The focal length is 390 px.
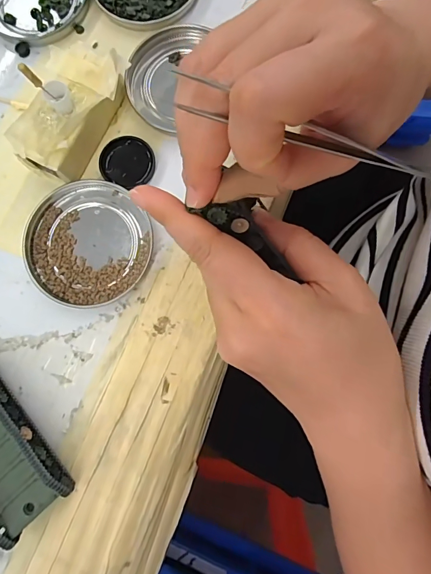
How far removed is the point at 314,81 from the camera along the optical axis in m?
0.107

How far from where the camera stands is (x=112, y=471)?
0.230 m

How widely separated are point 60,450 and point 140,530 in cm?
6.3

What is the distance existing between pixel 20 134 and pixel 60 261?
0.261 feet

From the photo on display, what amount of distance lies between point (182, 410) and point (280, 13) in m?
0.205

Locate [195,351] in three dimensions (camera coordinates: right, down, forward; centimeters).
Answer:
(-1.3, 3.7, 24.1)

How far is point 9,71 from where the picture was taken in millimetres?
250

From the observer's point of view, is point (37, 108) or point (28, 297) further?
point (28, 297)

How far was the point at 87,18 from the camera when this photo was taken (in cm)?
25.3

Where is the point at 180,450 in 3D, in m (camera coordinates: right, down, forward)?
(-0.021, 0.093, 0.239)

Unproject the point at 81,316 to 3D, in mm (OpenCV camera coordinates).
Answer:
(-84, 16, 242)

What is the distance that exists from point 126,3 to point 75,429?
285mm

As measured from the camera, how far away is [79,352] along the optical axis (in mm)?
242

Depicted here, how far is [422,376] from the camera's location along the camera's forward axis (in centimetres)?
19.2

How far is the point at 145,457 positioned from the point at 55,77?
231 mm

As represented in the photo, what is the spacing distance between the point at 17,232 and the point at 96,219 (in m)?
0.053

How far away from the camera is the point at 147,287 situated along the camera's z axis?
9.57 inches

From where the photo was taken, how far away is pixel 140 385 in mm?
238

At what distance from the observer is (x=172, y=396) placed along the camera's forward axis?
0.237m
